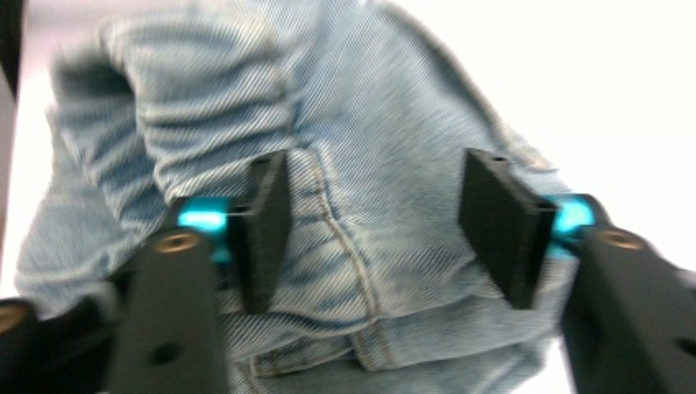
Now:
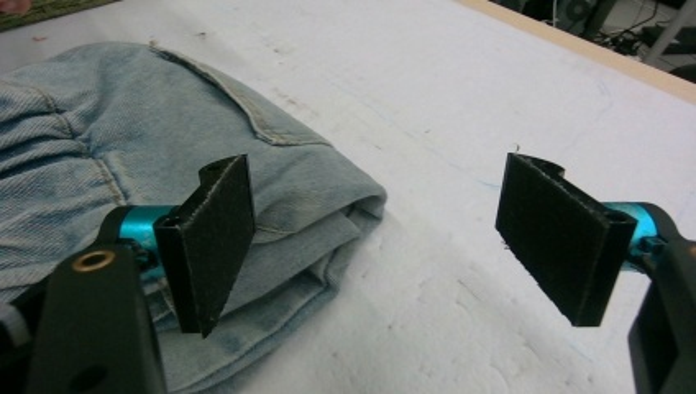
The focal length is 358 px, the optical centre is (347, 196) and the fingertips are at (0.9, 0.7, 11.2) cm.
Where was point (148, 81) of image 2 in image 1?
[364, 46]
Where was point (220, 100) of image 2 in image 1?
[450, 90]
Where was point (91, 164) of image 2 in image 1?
[307, 165]
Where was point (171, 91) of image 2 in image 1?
[389, 64]
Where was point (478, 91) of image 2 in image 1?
out of view
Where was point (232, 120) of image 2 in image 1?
[467, 128]
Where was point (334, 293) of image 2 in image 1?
[534, 368]
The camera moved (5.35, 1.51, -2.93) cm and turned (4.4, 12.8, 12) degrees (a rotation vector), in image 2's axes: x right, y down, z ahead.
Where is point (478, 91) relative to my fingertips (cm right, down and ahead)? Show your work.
Match in image 1: out of view, so can't triangulate
Estimated depth ≈ 28.2 cm
Right of the camera ≈ 10.4 cm
Down from the camera ≈ -8.4 cm
From the fingertips = (right, down, depth) − fingertips = (10.4, -8.4, 28.2) − (0.9, 0.7, 11.2) = (9.5, -9.1, 17.0) cm
Between the fingers? no
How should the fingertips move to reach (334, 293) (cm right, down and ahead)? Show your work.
Match in image 1: (534, 368)
Lens distortion: small
With the camera's turn undone = (534, 368) rotated by (-4.4, -12.8, -12) degrees = (478, 352)
Parallax in x = 478 − 334 = 144 px
Pixels from centre = 478 − 347 = 131 px
Depth = (focal length × move right − pixels from centre × move ahead) ÷ parallax = (358 × 5.35 − 131 × (-2.93)) ÷ 144 = (1915.3 − (-383.83)) ÷ 144 = 2299.13 ÷ 144 = 16.0 cm
Right of the camera = (x − centre x) × depth ÷ focal length = (334 − 347) × 16.0 ÷ 358 = -0.6 cm
Down from the camera = (y − centre y) × depth ÷ focal length = (293 − 196) × 16.0 ÷ 358 = 4.3 cm
From the fingertips = (right, down, depth) − fingertips = (-0.6, 4.3, 16.0) − (0.9, 0.7, 11.2) = (-1.5, 3.6, 4.8) cm
Between the fingers? no
